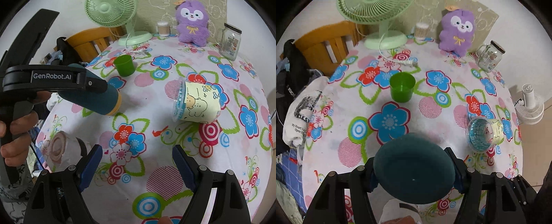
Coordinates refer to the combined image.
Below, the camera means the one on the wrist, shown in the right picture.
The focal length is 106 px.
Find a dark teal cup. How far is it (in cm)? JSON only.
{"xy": [414, 169], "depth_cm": 6.5}
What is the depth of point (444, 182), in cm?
6.5
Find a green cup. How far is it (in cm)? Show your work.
Location: (402, 87)
Edges: (396, 102), (405, 72)
Span in the image = sqrt((405 - 396)**2 + (102 - 72)**2) = 31 px
Real span ~ 6.6 cm
Distance = focal length * real span / span in the image = 106 * 6.6 / 31 = 22.6 cm
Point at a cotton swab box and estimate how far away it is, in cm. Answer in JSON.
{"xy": [421, 30], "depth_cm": 31.2}
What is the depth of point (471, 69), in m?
0.331
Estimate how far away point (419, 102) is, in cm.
23.6
